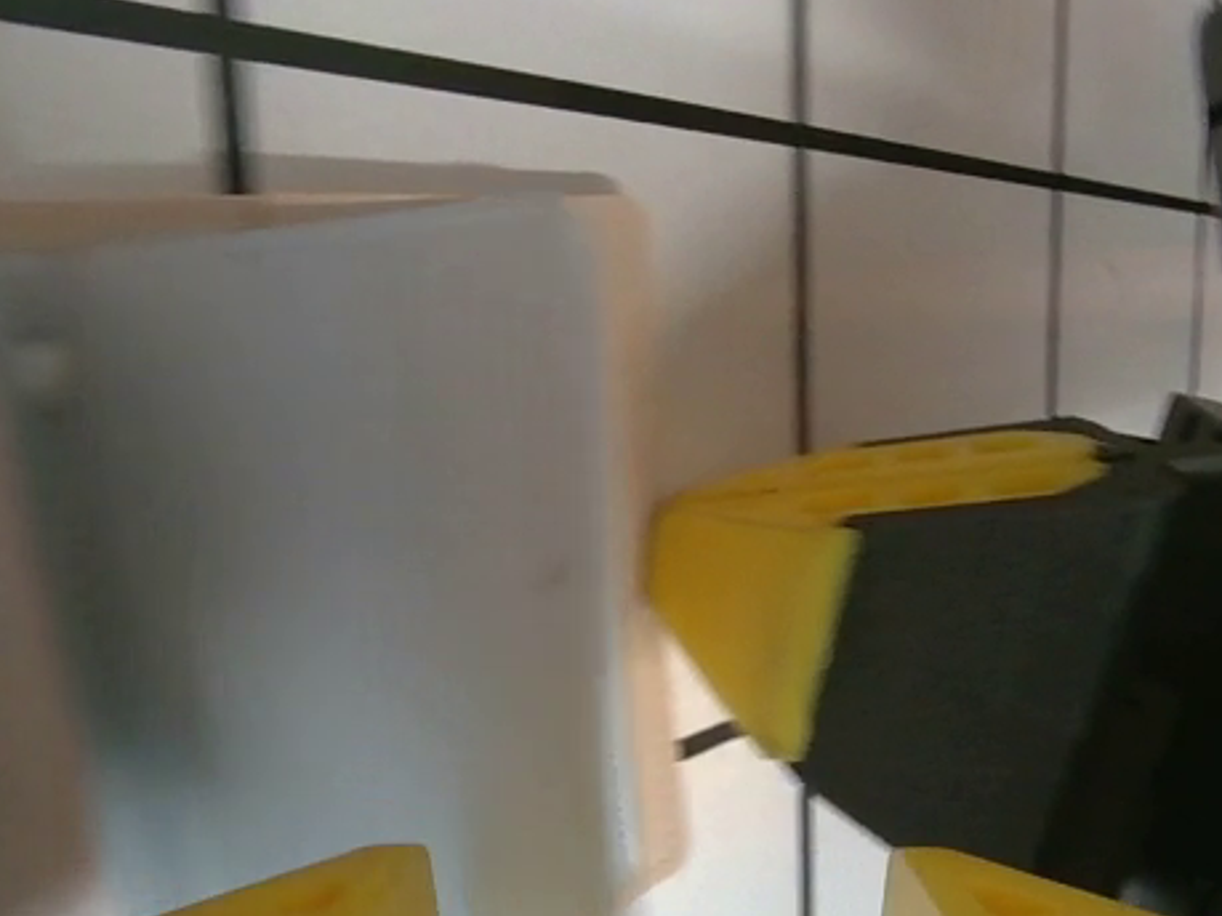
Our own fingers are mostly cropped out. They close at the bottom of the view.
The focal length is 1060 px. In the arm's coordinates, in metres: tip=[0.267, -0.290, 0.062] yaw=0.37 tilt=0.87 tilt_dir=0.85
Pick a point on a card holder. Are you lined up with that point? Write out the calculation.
Card holder: at (331, 560)
Going straight down, the gripper lands at: (388, 776)
Offset right in the image: about -0.007 m
Offset up in the image: about 0.026 m
Image right, in the arm's axes = (cos(yaw), sin(yaw)) = (cos(0.37), sin(0.37)) = (0.932, 0.362)
Image up, in the arm's axes = (-sin(yaw), cos(yaw)) = (-0.362, 0.932)
Move = offset right * image right + offset up * image up = -0.007 * (0.932, 0.362) + 0.026 * (-0.362, 0.932) = (-0.016, 0.022) m
New position = tip + move = (0.267, -0.290) + (-0.016, 0.022) = (0.251, -0.268) m
Length of the move = sqrt((-0.016)^2 + 0.022^2) = 0.027 m
Lined up (within 0.02 m)? 0.027 >= 0.02, so no
